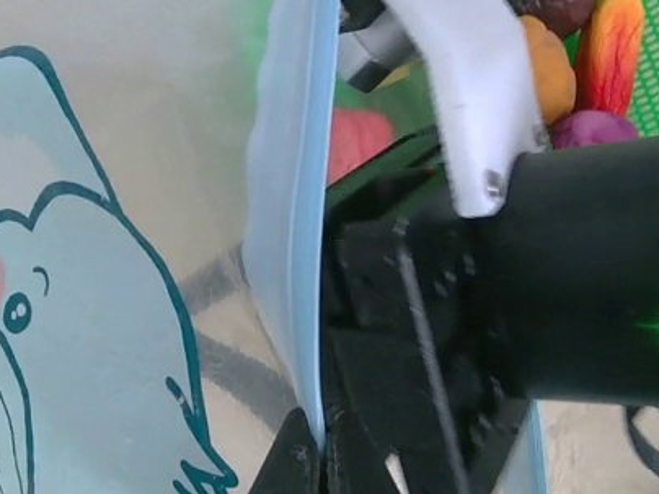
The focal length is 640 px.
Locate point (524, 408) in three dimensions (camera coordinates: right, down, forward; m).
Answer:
(0.044, 0.037, 0.148)

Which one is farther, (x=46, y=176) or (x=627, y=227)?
(x=46, y=176)

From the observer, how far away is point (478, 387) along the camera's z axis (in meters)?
0.13

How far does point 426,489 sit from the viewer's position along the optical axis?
4.98 inches

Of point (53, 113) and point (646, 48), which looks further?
point (646, 48)

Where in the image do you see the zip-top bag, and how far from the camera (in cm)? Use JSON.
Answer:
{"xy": [57, 320], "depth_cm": 37.5}

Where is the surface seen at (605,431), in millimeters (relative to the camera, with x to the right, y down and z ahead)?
(214, 143, 504)

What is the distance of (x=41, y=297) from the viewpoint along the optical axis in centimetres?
37.5

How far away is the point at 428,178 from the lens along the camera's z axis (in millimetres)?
131

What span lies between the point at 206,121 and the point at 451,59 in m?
0.33

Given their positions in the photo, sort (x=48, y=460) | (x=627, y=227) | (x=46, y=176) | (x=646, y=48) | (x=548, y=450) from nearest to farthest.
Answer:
(x=627, y=227) < (x=48, y=460) < (x=46, y=176) < (x=548, y=450) < (x=646, y=48)

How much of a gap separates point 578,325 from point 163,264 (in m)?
0.32

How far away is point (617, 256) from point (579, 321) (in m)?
0.01

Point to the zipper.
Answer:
(299, 157)

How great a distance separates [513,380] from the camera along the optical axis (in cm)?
13.9

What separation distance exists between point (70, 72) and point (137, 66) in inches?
1.71

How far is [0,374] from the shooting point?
1.183ft

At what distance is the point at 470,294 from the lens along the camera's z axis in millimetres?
130

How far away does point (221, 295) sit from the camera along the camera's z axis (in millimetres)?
416
